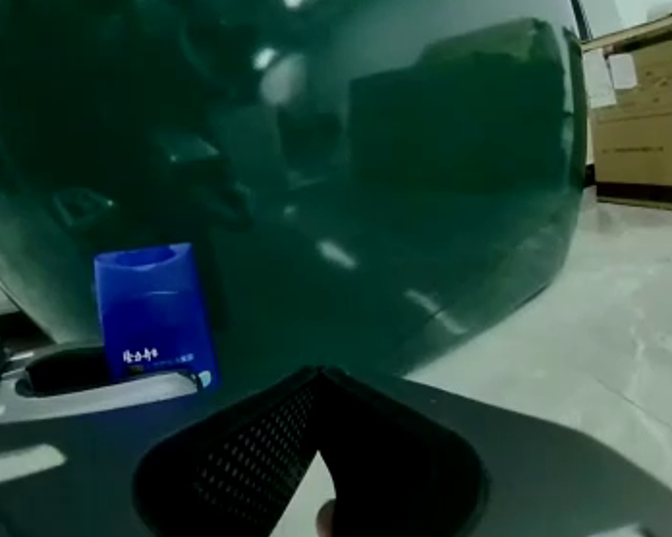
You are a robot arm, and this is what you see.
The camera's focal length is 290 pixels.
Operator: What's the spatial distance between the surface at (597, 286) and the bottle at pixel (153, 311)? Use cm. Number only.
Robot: 58.8
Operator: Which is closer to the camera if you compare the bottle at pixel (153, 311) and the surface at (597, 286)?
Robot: bottle at pixel (153, 311)
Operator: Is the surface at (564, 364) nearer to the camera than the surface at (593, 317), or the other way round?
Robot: surface at (564, 364)
